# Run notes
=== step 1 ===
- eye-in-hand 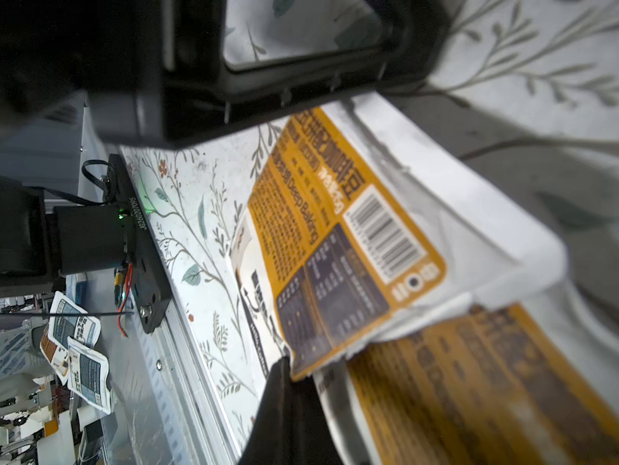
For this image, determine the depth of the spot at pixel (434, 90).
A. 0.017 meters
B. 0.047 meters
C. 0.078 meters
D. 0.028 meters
C
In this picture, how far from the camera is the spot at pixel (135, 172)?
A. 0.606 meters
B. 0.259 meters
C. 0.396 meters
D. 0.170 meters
B
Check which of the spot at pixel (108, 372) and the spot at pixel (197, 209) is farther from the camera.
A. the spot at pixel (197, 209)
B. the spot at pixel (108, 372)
B
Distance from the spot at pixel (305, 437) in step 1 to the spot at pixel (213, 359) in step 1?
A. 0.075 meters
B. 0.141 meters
B
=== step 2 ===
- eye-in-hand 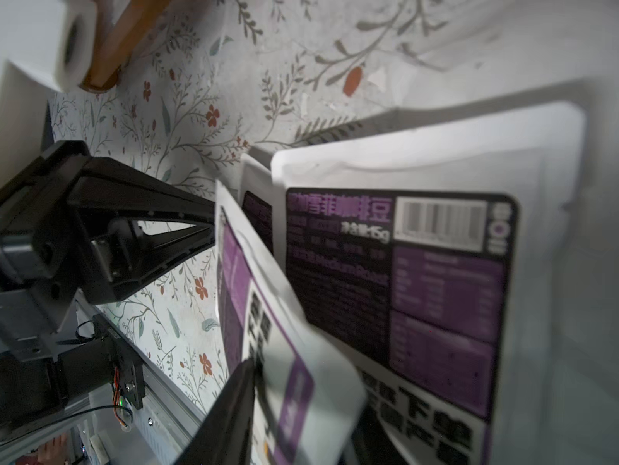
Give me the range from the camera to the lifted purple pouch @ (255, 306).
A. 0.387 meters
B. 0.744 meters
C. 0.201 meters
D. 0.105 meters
D
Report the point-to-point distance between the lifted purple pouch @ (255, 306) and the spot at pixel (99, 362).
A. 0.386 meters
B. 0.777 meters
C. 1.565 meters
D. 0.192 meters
A
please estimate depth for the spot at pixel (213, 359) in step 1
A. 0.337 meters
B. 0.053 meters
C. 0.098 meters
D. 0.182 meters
D
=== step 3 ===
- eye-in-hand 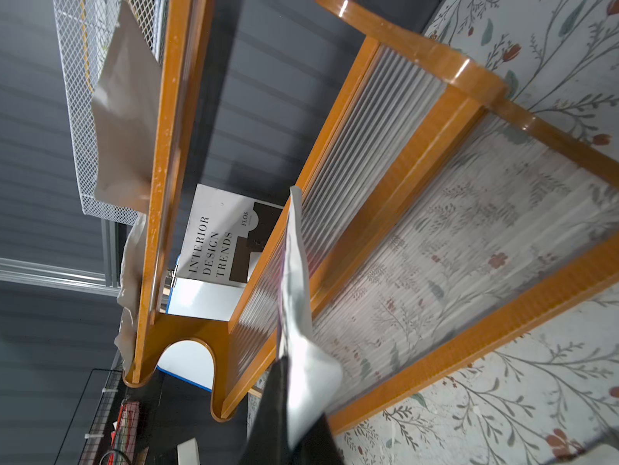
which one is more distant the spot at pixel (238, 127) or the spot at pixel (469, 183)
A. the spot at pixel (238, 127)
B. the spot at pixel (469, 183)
A
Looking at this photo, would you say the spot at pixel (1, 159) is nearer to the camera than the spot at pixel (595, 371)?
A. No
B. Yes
A
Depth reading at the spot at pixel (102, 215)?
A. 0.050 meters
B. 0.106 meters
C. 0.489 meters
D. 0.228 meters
C
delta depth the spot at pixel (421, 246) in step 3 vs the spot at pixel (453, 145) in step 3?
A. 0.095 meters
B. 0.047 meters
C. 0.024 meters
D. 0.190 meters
D
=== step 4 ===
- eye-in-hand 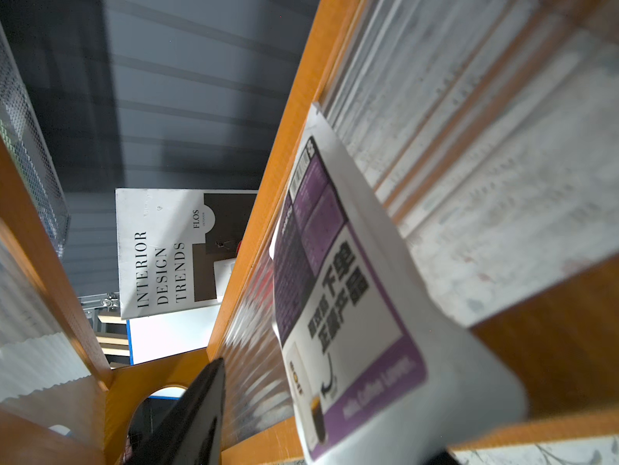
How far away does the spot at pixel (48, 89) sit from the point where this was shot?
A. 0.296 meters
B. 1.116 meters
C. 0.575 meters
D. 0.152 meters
A
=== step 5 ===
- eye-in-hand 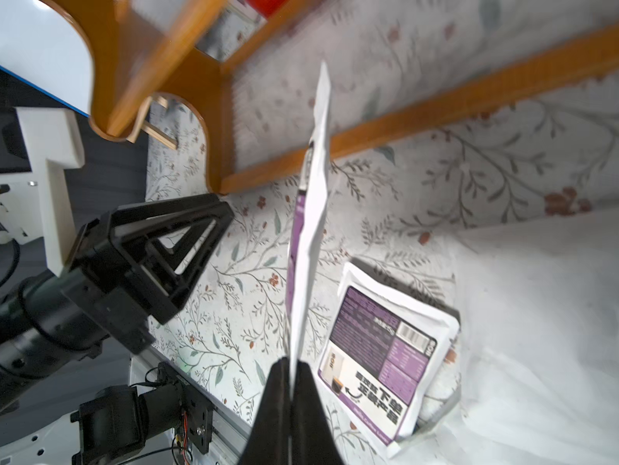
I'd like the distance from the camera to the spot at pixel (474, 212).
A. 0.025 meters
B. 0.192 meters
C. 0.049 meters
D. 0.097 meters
B
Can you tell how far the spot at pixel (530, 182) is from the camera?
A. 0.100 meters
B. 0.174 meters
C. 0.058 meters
B
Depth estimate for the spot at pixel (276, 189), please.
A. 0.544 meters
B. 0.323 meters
B
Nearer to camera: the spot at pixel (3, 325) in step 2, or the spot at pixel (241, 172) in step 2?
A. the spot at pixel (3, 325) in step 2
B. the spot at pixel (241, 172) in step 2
A
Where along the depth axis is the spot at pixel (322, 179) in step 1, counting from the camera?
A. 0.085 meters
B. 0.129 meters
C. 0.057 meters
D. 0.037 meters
A
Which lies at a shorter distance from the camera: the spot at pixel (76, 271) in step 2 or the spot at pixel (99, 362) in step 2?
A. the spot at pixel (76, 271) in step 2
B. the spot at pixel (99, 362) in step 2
A
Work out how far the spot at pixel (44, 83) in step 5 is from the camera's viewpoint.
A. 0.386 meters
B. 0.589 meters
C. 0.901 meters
A
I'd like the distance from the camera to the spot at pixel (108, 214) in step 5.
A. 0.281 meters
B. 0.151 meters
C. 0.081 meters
B
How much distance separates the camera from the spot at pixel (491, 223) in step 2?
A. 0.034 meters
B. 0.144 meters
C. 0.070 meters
C
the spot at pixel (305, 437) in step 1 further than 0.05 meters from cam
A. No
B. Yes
B
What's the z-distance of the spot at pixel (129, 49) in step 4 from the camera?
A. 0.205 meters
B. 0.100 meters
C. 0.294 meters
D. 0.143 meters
C
